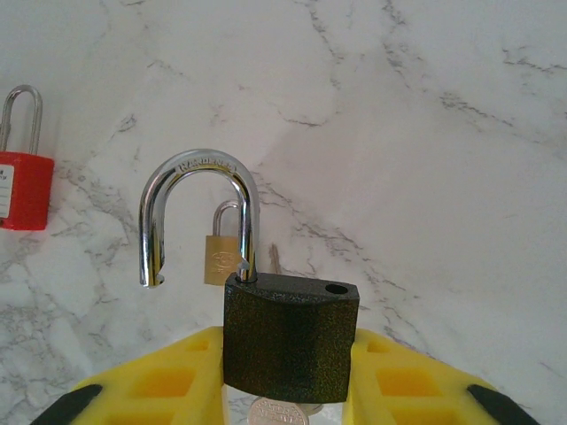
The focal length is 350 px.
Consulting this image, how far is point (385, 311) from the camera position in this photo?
0.154m

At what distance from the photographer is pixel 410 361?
7.3cm

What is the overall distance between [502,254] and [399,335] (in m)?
0.055

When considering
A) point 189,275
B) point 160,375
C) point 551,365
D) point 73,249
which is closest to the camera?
point 160,375

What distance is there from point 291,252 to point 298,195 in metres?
0.028

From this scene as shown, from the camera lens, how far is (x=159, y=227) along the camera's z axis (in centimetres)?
8.3

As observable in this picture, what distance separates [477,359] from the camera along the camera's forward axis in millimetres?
143

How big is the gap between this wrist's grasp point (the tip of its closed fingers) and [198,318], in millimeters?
101

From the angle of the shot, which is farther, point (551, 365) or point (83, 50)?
point (83, 50)

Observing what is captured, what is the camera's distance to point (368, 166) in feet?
0.521

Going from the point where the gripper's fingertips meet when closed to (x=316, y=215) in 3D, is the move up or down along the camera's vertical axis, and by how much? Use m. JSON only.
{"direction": "up", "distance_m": 0.036}

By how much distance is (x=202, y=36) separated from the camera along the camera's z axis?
187mm

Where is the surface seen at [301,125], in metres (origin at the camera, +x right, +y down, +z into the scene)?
(0.009, -0.044, 0.169)

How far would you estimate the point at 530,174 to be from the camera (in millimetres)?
139

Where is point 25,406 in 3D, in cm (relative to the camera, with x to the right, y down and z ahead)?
(-16.1, 11.9, 21.6)

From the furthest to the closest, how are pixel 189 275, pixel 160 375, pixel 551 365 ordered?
1. pixel 189 275
2. pixel 551 365
3. pixel 160 375

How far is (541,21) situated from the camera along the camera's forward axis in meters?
0.140

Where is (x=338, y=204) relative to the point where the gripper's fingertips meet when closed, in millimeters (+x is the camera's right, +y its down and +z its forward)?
(25, -41, 69)

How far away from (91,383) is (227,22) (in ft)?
0.586

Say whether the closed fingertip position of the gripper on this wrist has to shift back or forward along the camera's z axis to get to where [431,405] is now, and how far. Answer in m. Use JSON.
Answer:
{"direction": "back", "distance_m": 0.035}

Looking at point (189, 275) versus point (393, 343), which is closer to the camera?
point (393, 343)

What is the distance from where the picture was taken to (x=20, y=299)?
0.722 ft

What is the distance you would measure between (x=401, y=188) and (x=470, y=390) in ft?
0.340

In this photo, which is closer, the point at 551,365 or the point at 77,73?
the point at 551,365

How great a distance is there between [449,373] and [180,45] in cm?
19.7

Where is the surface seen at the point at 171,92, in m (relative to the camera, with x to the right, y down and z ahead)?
(-0.062, -0.068, 0.192)
